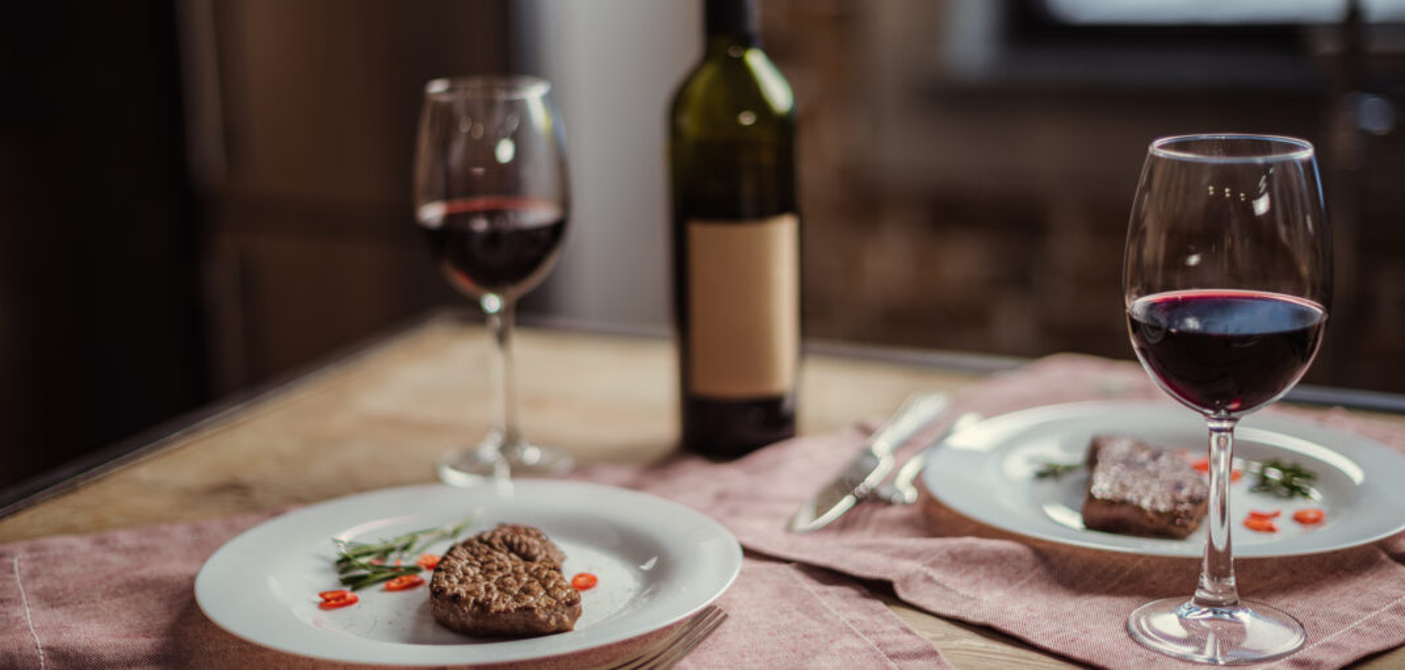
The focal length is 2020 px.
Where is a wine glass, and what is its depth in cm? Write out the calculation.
Position in the image: (1224, 338)
Endpoints: (1216, 662), (1232, 135)
Size in the image = √((1232 − 1216)² + (662 − 135)²) = 527 px
Physical size ≈ 22.5 cm
Depth = focal length × physical size ÷ size in the image = 2020 × 22.5 ÷ 527 = 86.2 cm
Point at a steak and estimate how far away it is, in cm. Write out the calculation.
Position in the image: (503, 585)
Endpoints: (430, 583), (579, 593)
Size in the image = √((579 − 430)² + (593 − 583)²) = 149 px
Physical size ≈ 6.5 cm
Depth = focal length × physical size ÷ size in the image = 2020 × 6.5 ÷ 149 = 88.1 cm
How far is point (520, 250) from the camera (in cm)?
112.3
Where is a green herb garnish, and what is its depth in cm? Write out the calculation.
Position in the image: (388, 553)
Endpoints: (338, 573), (477, 516)
Size in the image = √((477 − 338)² + (573 − 516)²) = 150 px
Physical size ≈ 7.2 cm
Depth = focal length × physical size ÷ size in the image = 2020 × 7.2 ÷ 150 = 97.0 cm
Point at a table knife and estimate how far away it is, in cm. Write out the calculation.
Position in the image: (868, 463)
Endpoints: (791, 531), (944, 393)
Size in the image = √((944 − 791)² + (531 − 393)²) = 206 px
Physical size ≈ 11.1 cm
Depth = focal length × physical size ÷ size in the image = 2020 × 11.1 ÷ 206 = 108.8 cm
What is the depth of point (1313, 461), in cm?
105.4
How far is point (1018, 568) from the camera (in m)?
0.951
